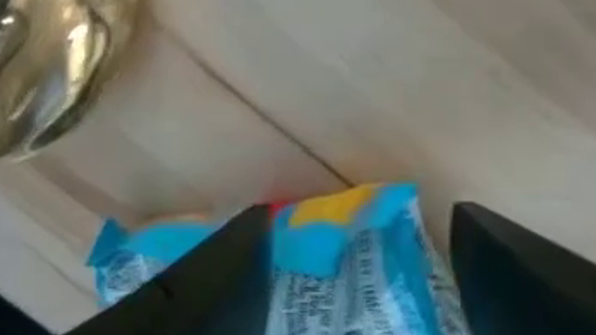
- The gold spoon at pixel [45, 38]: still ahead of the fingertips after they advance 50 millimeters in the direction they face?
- No.
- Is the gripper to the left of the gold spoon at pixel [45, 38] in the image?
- No.
